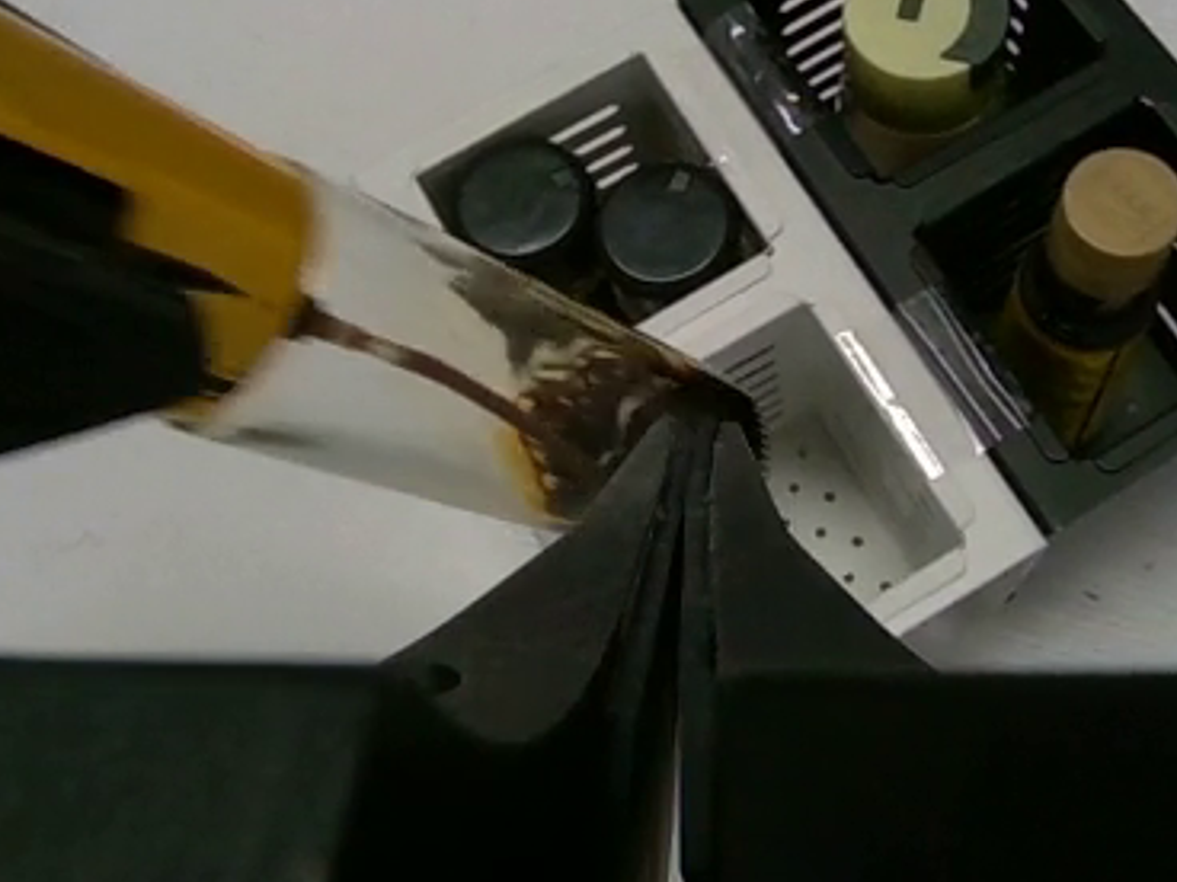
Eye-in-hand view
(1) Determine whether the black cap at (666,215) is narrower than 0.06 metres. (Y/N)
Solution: Y
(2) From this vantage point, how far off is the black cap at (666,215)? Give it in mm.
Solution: 342 millimetres
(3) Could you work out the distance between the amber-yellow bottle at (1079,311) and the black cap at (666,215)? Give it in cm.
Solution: 11.2 centimetres
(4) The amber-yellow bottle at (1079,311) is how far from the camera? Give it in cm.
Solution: 30.9 centimetres
